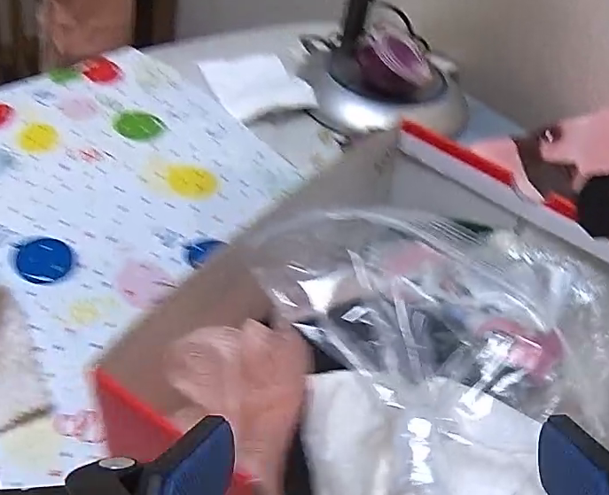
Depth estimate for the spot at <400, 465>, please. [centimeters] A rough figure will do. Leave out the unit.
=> 28
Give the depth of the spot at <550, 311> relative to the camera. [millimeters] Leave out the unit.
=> 319
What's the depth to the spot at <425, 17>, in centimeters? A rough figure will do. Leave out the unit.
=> 78
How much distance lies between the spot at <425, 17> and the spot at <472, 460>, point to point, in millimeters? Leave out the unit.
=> 634
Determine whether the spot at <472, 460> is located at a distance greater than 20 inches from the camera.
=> no
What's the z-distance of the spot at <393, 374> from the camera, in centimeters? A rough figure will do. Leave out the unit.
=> 30
